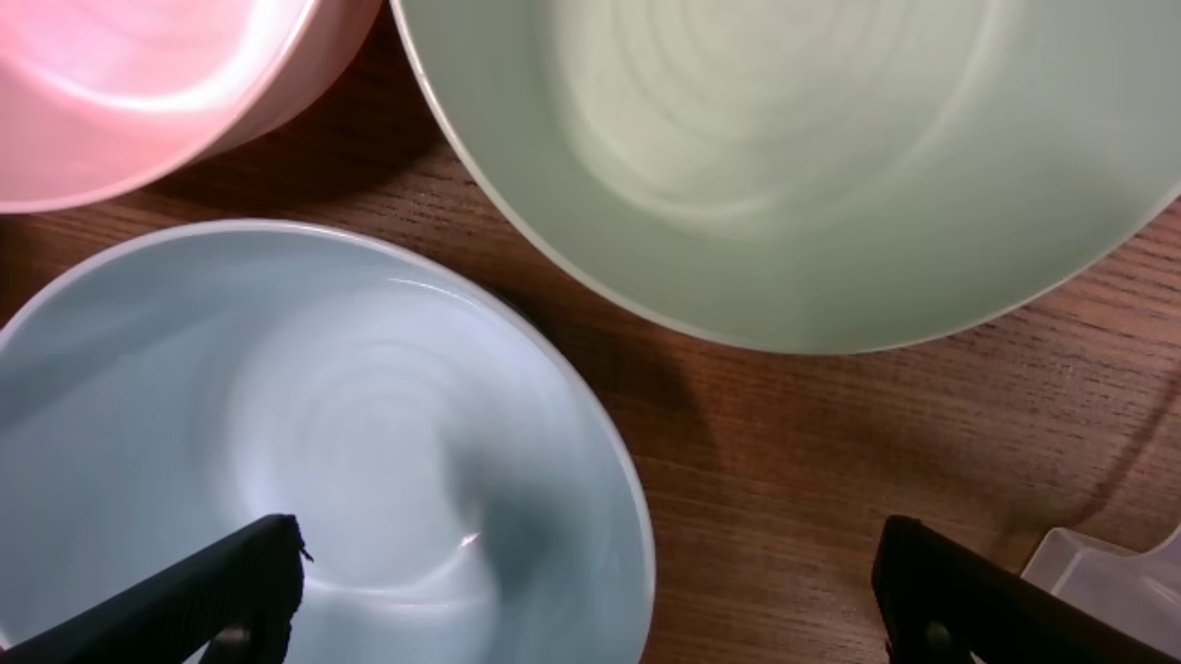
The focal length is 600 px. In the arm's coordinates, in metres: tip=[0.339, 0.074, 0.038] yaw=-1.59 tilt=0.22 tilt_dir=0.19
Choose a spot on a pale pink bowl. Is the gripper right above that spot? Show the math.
Pale pink bowl: pixel (144, 82)
Spot straight below the gripper: (591, 488)
Gap right in the image ≈ -0.097 m
Gap up in the image ≈ 0.075 m
Image right, in the arm's axes = (cos(yaw), sin(yaw)) = (cos(-1.59), sin(-1.59)) = (-0.019, -1.000)
Image up, in the arm's axes = (-sin(yaw), cos(yaw)) = (1.000, -0.019)
Move = gap right · image right + gap up · image up = -0.097 · (-0.019, -1.000) + 0.075 · (1.000, -0.019) = (0.077, 0.096) m
Goal = tip + move = (0.339, 0.074) + (0.077, 0.096) = (0.416, 0.170) m
Distance to move = √(0.077² + 0.096²) = 0.123 m
Lined up (within 0.02 m)? 0.123 ≥ 0.02, so no
